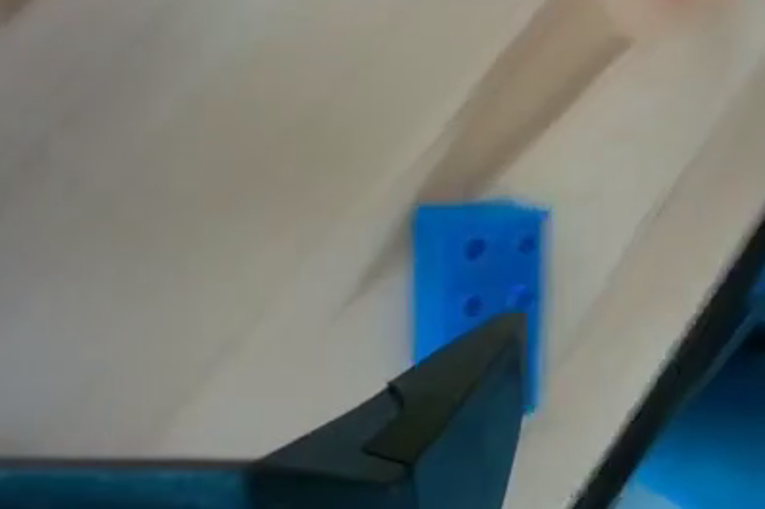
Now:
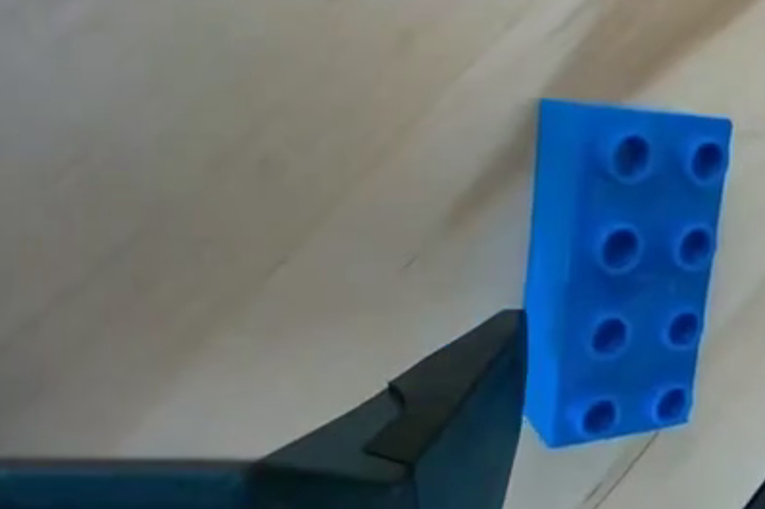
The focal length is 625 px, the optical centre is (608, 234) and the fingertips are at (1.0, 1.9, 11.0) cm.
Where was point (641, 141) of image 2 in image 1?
[480, 240]
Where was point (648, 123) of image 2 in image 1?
[487, 223]
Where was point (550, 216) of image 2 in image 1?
[427, 286]
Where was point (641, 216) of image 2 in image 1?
[486, 285]
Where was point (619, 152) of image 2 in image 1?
[467, 248]
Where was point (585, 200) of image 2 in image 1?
[449, 276]
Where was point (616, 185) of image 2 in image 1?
[467, 267]
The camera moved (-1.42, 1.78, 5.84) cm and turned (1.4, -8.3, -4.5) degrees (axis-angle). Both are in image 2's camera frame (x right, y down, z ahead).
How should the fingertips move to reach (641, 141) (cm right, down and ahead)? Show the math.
Same point in image 1: (480, 240)
Lens distortion: small
With the camera's turn undone = (480, 240) rotated by (-1.4, 8.3, 4.5) degrees = (571, 249)
Shift in y = 249 - 141 = 108 px
Pixels from centre = 249 - 234 = 15 px
Depth = (focal length * move down - pixels from centre * move ahead) / shift = (625 * 1.78 - 15 * 5.84) / 108 = (1112.5 - 87.6) / 108 = 1024.9 / 108 = 9.5 cm
Right of the camera = (x - centre x) * depth / focal length = (641 - 608) * 9.5 / 625 = 0.5 cm
Down from the camera = (y - centre y) * depth / focal length = (141 - 234) * 9.5 / 625 = -1.4 cm
From the fingertips = (right, down, depth) - fingertips = (0.5, -1.4, 9.5) - (1.0, 1.9, 11.0) = (-0.5, -3.3, -1.5) cm
Between the fingers? no
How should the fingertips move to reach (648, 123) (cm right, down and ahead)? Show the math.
Same point in image 1: (487, 223)
Lens distortion: small
With the camera's turn undone = (487, 223) rotated by (-1.4, 8.3, 4.5) degrees = (580, 233)
Shift in y = 233 - 123 = 110 px
Pixels from centre = 233 - 234 = -1 px
Depth = (focal length * move down - pixels from centre * move ahead) / shift = (625 * 1.78 - (-1) * 5.84) / 110 = (1112.5 - (-5.84)) / 110 = 1118.34 / 110 = 10.2 cm
Right of the camera = (x - centre x) * depth / focal length = (648 - 608) * 10.2 / 625 = 0.7 cm
Down from the camera = (y - centre y) * depth / focal length = (123 - 234) * 10.2 / 625 = -1.8 cm
From the fingertips = (right, down, depth) - fingertips = (0.7, -1.8, 10.2) - (1.0, 1.9, 11.0) = (-0.3, -3.7, -0.8) cm
Between the fingers? no
